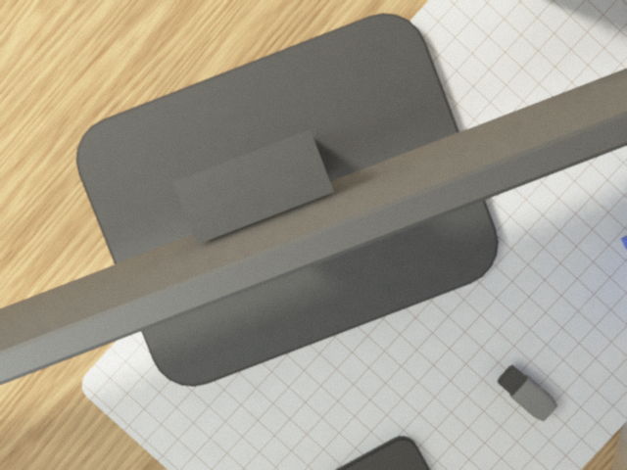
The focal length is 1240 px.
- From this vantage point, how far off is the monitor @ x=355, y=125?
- 73.1 cm.
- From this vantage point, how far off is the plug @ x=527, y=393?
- 73.8 cm.
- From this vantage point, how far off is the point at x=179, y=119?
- 73.1 cm.
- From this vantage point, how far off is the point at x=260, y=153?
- 46.3 cm.
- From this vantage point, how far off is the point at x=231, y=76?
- 72.9 cm.
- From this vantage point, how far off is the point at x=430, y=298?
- 73.9 cm.
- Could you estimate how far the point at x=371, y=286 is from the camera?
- 73.8 cm.
